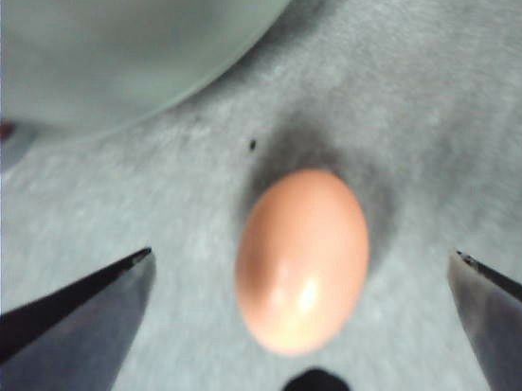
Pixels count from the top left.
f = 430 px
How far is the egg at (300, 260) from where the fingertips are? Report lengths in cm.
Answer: 0.7 cm away.
